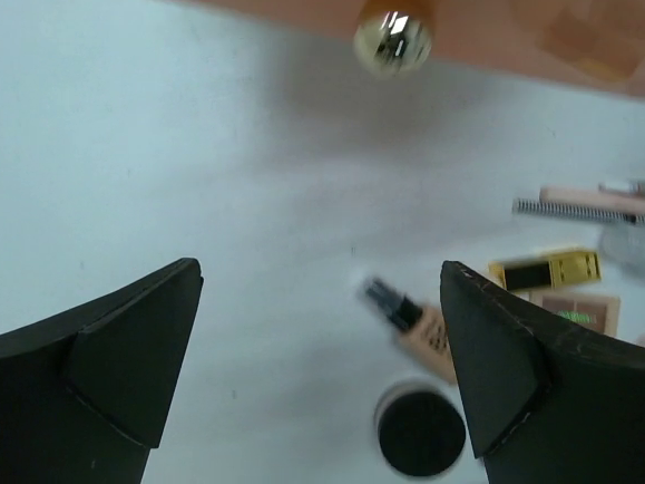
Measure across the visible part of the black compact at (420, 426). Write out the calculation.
Actual size ≈ 6.1 cm
Endpoints: (386, 461), (448, 399)
Apparent size = √((448 - 386)² + (461 - 399)²) = 88 px
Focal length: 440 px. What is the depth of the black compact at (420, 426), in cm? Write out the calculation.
Depth = focal length · actual size / apparent size = 440 · 6.1 / 88 = 30.5 cm
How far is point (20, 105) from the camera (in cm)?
31.0
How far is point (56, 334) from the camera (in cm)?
8.3
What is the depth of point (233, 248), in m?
0.32
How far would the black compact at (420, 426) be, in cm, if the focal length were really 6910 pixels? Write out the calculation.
Depth = focal length · actual size / apparent size = 6910 · 6.1 / 88 = 479.0 cm
